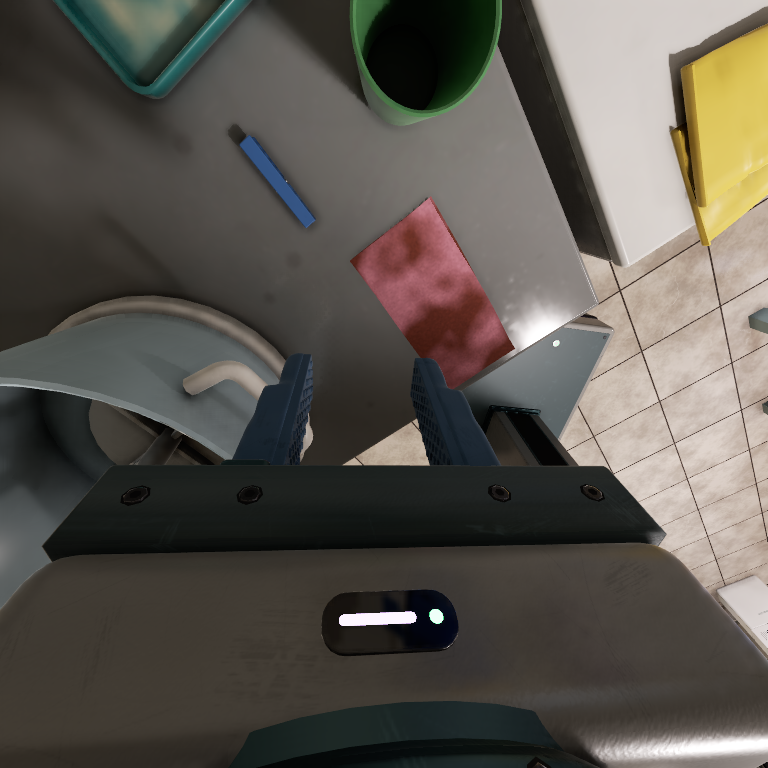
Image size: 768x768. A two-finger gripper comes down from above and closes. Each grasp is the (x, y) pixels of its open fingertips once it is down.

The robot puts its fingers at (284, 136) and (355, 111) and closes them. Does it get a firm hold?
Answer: No

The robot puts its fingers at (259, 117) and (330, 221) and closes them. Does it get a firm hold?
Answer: No

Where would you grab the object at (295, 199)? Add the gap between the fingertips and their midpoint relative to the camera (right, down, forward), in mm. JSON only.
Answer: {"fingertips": [[266, 198], [297, 169]], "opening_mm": 34, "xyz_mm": [-83, -163, 284]}

